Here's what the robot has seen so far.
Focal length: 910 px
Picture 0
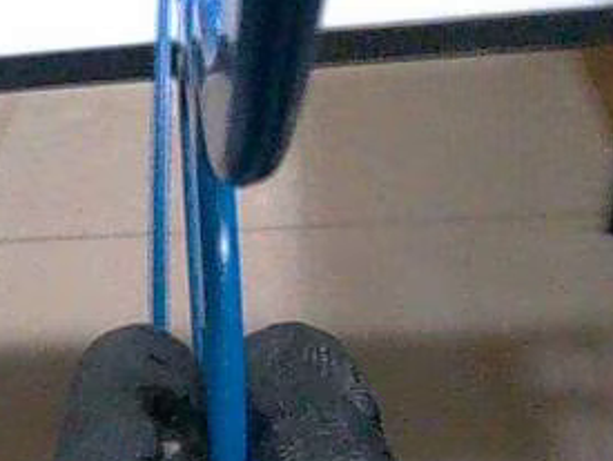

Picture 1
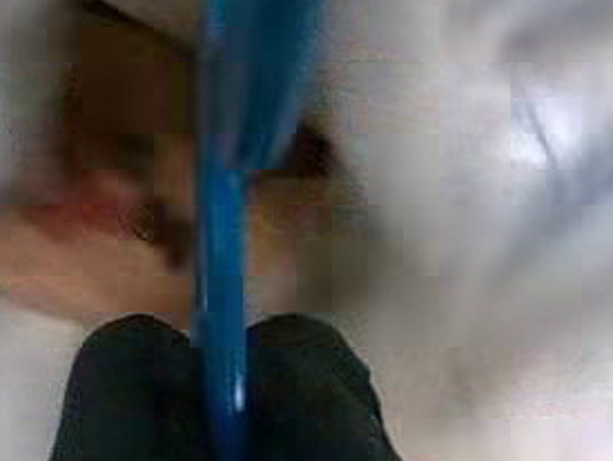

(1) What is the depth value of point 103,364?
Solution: 72 millimetres.
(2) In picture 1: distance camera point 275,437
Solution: 69 millimetres.
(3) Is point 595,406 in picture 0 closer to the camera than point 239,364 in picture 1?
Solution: No.
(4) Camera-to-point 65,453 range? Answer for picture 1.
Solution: 65 millimetres.
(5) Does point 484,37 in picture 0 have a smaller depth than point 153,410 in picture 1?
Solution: No.
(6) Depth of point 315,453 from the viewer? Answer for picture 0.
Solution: 68 millimetres.
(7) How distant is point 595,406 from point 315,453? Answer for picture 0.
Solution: 999 millimetres.
